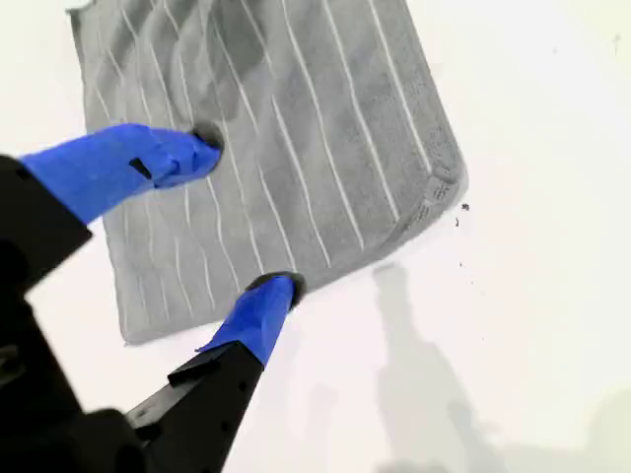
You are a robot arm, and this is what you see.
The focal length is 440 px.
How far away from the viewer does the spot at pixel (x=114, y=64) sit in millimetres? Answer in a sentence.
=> It's roughly 372mm from the lens.
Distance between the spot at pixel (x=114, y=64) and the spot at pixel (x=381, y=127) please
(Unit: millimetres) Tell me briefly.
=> Looks like 257mm.
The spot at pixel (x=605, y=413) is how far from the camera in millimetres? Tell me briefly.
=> About 184mm from the camera.
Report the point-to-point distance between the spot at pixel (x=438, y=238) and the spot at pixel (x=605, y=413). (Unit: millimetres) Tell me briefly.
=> 101mm or so.
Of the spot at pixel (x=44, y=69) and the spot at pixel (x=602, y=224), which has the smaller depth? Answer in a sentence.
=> The closer one is the spot at pixel (x=602, y=224).
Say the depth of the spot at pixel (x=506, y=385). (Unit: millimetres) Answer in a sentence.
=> The depth is 204mm.
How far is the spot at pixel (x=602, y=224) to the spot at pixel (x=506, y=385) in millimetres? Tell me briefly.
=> 82mm or so.
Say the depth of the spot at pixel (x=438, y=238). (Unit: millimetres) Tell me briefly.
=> 223mm from the camera.
